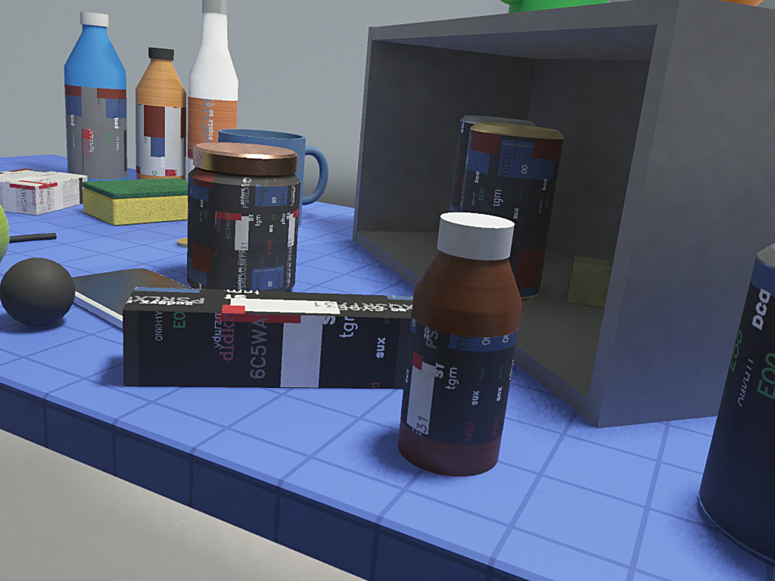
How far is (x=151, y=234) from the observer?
658mm

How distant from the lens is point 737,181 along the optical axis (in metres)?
0.338

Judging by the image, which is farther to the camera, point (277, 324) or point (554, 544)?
point (277, 324)

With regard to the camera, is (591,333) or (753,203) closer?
(753,203)

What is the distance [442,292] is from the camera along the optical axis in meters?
0.282

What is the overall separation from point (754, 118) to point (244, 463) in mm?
277

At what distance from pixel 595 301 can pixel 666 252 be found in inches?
7.35

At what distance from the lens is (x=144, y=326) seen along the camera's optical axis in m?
0.343

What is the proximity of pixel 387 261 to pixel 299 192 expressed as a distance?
0.471ft

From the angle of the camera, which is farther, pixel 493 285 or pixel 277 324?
pixel 277 324

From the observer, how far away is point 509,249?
28.7 centimetres

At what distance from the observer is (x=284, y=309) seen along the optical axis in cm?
35.9

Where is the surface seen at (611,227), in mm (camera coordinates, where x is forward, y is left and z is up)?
(610, -192, 54)

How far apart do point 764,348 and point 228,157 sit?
0.335m

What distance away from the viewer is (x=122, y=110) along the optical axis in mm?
833

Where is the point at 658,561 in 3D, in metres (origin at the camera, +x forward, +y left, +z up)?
(0.255, -0.097, -0.097)

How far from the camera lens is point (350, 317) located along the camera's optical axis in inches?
14.19
